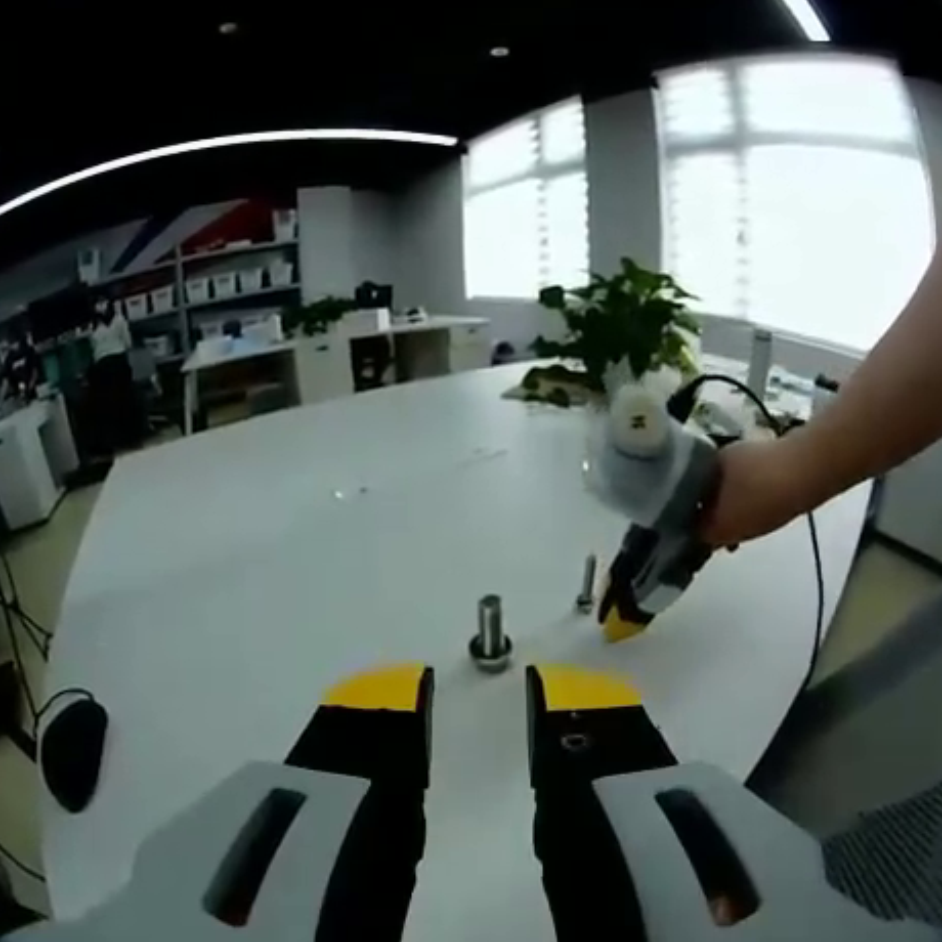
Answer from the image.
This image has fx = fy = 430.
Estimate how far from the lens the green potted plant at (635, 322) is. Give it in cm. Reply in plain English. From where the picture was taken, the green potted plant at (635, 322) is about 94.2 cm away.
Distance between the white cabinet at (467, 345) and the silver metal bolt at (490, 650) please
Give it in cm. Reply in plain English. The estimated distance from the silver metal bolt at (490, 650) to the white cabinet at (467, 345) is 326.7 cm.
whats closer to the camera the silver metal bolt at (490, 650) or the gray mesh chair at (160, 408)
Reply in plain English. Of the silver metal bolt at (490, 650) and the gray mesh chair at (160, 408), the one in front from the camera's view is the silver metal bolt.
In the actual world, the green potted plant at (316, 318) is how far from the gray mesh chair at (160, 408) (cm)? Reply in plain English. The straight-line distance between the green potted plant at (316, 318) and the gray mesh chair at (160, 408) is 248.7 cm.
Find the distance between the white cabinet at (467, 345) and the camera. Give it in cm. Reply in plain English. The scene depth at the white cabinet at (467, 345) is 337.1 cm.
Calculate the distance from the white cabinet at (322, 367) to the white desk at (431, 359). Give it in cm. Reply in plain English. The distance separating the white cabinet at (322, 367) and the white desk at (431, 359) is roughly 100.4 cm.
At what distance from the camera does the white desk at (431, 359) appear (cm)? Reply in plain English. The camera sees the white desk at (431, 359) at a depth of 358.5 cm.
